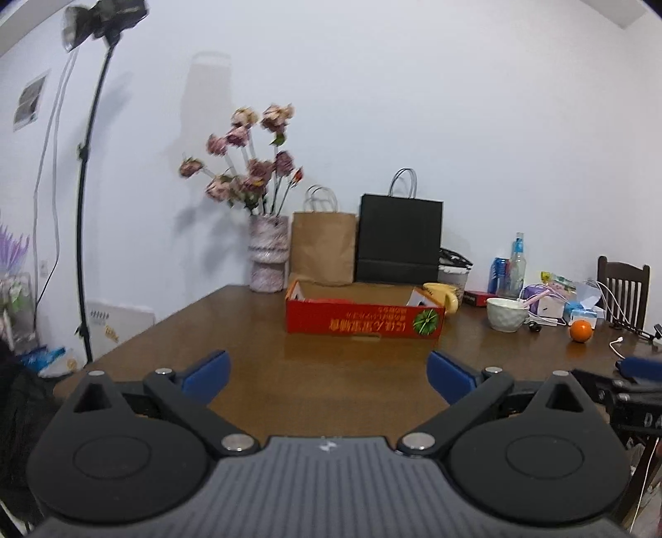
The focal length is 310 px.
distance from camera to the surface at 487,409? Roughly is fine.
From where the picture was taken, the surface at 487,409 is about 0.07 meters away.
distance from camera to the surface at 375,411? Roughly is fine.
From where the picture was taken, the surface at 375,411 is about 0.35 meters away.
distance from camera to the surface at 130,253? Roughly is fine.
From where the picture was taken, the surface at 130,253 is about 1.08 meters away.
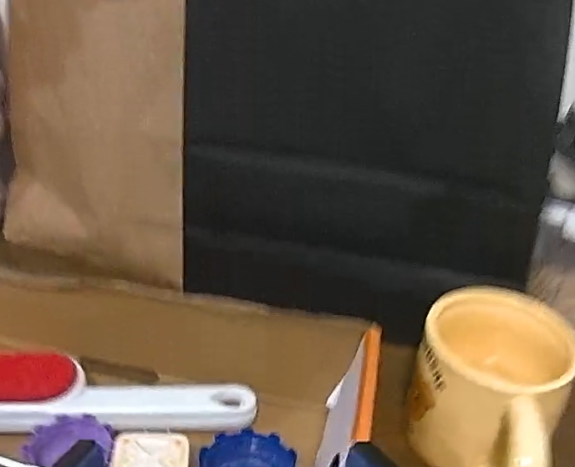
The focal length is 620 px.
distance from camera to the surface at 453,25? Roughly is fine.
From where the picture was taken, the surface at 453,25 is about 0.36 meters away.
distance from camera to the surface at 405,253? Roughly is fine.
From where the picture was taken, the surface at 405,253 is about 0.43 meters away.
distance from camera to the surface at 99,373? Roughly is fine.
From where the picture was taken, the surface at 99,373 is about 0.40 meters away.
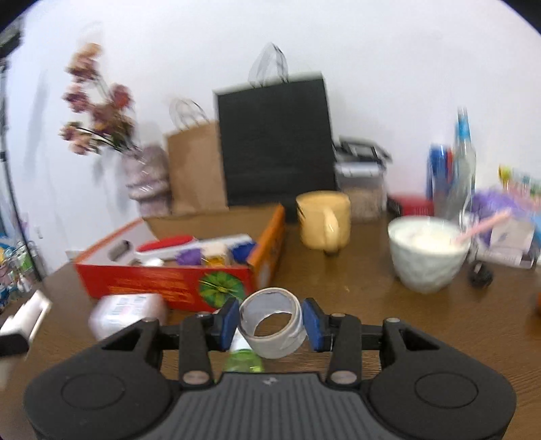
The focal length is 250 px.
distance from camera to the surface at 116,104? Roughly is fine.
From where the picture was taken, the surface at 116,104 is about 0.48 meters away.
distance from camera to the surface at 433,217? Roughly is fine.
From where the picture was taken, the surface at 433,217 is about 0.48 meters away.
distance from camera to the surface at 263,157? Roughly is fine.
From where the picture was taken, the surface at 263,157 is about 0.53 meters away.
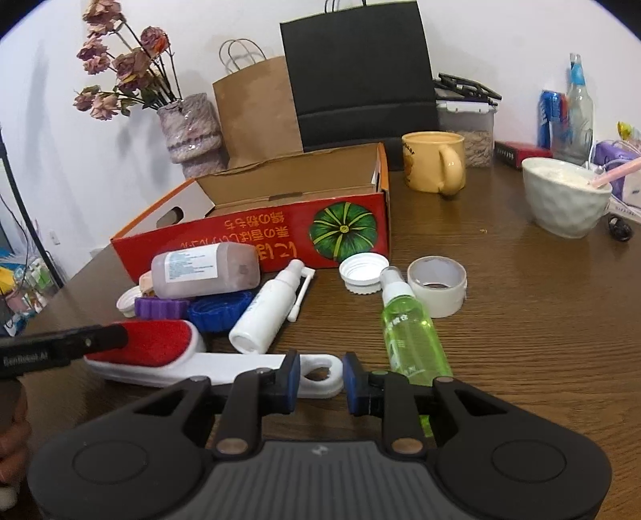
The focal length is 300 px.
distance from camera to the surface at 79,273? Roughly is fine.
From where the picture was taken, the surface at 79,273 is about 0.46 meters away.
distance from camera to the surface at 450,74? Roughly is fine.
From where the picture was taken, the surface at 450,74 is about 0.44 meters away.
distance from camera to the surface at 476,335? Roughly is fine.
From where the picture was taken, the surface at 476,335 is about 0.18 meters away.
